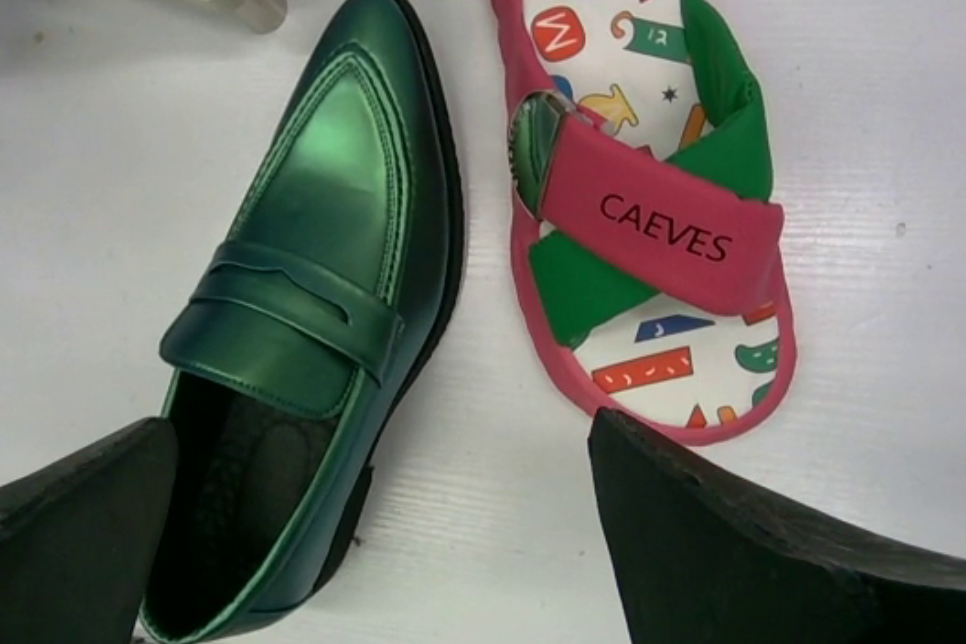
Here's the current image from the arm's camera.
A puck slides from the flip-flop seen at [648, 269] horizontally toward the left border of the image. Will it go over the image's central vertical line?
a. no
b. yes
b.

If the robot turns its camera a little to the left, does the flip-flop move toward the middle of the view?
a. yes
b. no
b.

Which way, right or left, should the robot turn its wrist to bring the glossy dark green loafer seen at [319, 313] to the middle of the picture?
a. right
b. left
b.

